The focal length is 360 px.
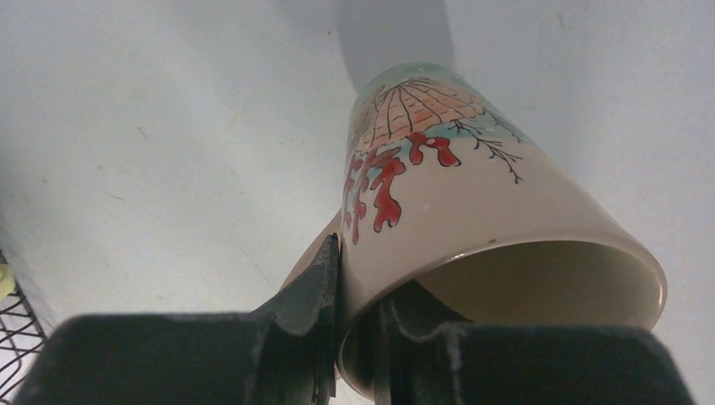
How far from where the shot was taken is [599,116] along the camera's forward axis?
0.225 meters

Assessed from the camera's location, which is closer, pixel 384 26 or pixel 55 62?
pixel 384 26

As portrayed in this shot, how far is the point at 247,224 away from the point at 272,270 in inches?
1.94

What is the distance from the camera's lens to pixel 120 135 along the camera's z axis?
0.259 m

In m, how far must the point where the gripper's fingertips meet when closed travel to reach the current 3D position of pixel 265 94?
0.137

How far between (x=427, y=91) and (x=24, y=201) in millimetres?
341

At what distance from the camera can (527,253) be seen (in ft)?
0.458

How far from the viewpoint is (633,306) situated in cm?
10.8

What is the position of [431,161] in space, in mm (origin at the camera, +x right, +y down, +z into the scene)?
(20, -11, 102)

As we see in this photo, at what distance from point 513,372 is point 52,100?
328 millimetres

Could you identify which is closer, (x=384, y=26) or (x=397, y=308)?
(x=397, y=308)

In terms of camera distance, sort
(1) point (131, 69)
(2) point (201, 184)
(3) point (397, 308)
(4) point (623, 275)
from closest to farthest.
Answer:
(3) point (397, 308)
(4) point (623, 275)
(1) point (131, 69)
(2) point (201, 184)

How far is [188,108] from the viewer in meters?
0.245

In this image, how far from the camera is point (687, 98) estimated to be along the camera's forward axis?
0.215 meters

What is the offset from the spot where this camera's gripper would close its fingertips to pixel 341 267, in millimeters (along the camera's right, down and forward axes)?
(-4, 3, -41)

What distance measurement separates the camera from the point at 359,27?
0.212 m

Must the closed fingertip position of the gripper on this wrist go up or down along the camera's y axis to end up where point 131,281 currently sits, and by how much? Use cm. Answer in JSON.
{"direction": "down", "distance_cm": 5.6}

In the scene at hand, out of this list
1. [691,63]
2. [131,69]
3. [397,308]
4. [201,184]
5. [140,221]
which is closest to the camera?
[397,308]

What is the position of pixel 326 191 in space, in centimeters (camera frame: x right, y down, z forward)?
(-2.5, -0.9, 26.9)

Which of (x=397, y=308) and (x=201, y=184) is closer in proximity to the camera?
(x=397, y=308)

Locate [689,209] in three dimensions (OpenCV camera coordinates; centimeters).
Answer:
(23.0, 0.5, 25.1)

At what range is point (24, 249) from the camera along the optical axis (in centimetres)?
32.4

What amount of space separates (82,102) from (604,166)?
359 mm

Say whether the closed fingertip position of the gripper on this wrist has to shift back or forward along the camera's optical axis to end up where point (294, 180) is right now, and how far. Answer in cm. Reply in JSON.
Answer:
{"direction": "forward", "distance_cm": 11.6}

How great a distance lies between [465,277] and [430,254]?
0.243 ft

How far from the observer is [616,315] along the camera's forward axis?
0.114 metres

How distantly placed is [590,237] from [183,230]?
294 mm
